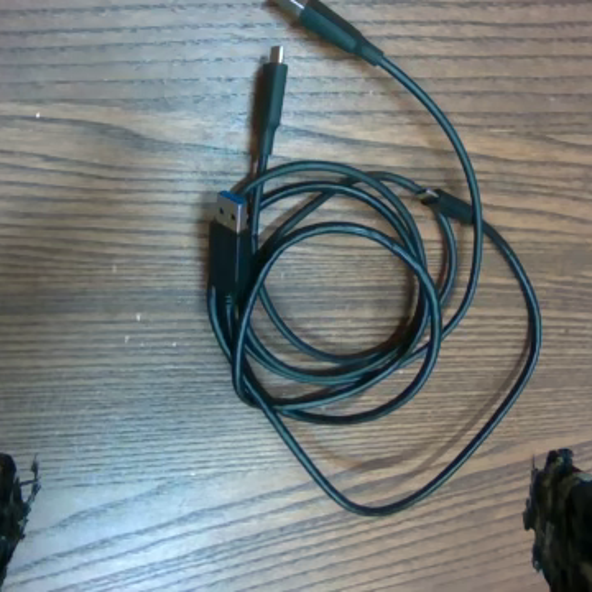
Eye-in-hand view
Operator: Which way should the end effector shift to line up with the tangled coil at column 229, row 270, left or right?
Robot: left
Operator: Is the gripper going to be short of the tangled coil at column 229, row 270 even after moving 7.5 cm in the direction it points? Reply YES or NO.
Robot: YES
